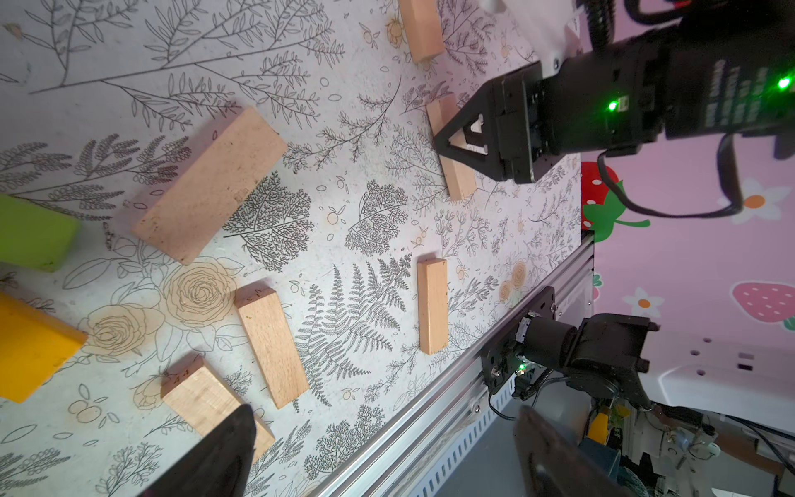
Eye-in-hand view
From the camera, how far is the skewed tan block @ (x=183, y=221)?
a. 48.5 cm b. 87.9 cm c. 26.7 cm d. 14.7 cm
Answer: d
Give an estimate of the overall length of the skewed tan block @ (x=183, y=221).
a. 4.2 cm b. 8.7 cm
Answer: b
